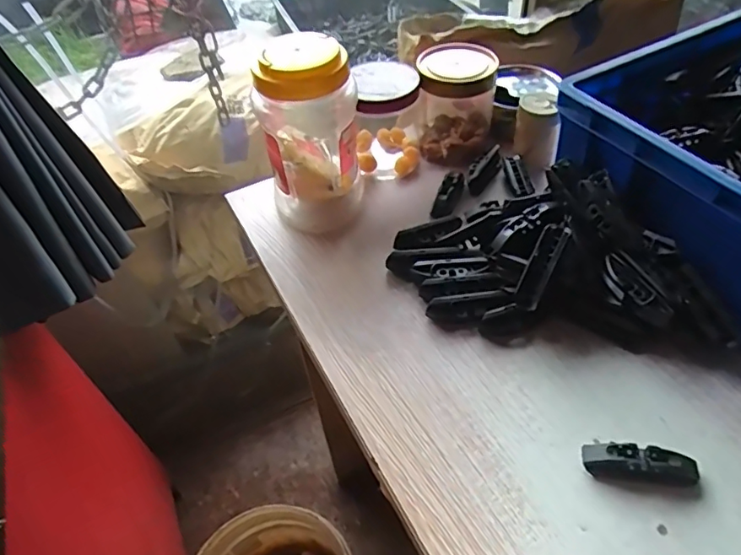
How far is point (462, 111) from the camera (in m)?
0.571
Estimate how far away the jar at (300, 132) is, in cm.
51.8
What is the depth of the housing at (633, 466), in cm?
36.1
